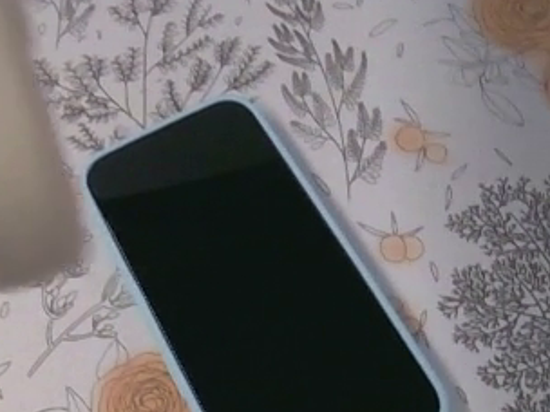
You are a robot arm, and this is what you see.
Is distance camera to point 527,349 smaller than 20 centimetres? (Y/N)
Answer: N
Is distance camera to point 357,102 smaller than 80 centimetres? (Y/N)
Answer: Y
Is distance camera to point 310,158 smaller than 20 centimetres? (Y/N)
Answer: N
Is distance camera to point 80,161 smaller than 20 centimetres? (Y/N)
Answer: N
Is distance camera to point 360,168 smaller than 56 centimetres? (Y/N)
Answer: Y
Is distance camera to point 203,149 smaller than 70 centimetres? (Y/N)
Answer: Y
